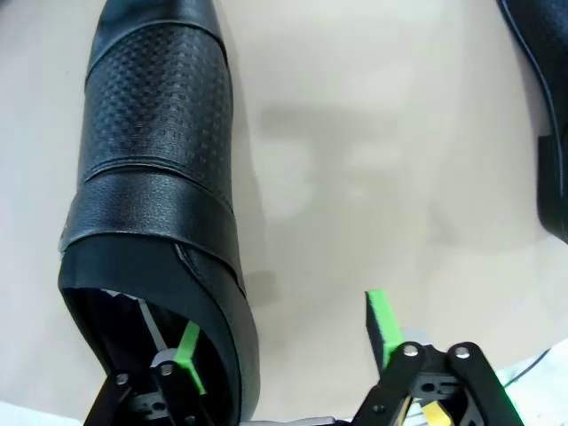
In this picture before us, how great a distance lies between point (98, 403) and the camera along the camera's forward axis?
78 millimetres

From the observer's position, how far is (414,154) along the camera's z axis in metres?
0.176

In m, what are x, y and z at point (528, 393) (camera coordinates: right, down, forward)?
(0.349, 0.252, 0.317)

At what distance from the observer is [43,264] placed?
0.623ft

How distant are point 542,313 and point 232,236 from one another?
0.262m

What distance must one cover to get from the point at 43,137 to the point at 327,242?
0.202 m

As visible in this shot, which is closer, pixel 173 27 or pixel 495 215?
pixel 173 27

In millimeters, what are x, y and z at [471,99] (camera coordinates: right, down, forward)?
(115, -73, 168)

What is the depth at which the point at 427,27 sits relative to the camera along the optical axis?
0.520ft

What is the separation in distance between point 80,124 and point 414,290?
0.240 metres

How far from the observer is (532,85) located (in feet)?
0.538

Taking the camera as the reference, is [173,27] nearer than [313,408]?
Yes

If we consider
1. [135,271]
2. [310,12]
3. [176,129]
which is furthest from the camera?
[310,12]

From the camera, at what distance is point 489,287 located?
19.6cm

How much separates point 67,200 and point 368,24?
0.218 meters

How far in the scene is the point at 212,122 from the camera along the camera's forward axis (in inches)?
4.93

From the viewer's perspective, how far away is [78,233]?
9.2 cm

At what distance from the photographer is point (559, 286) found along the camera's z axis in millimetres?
198

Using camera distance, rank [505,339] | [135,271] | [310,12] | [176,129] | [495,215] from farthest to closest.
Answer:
[505,339] → [495,215] → [310,12] → [176,129] → [135,271]

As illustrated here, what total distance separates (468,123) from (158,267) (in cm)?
18.6

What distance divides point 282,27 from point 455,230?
0.161 metres

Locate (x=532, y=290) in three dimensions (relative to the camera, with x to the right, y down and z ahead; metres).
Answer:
(0.196, 0.057, 0.198)

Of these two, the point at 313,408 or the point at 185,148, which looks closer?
the point at 185,148
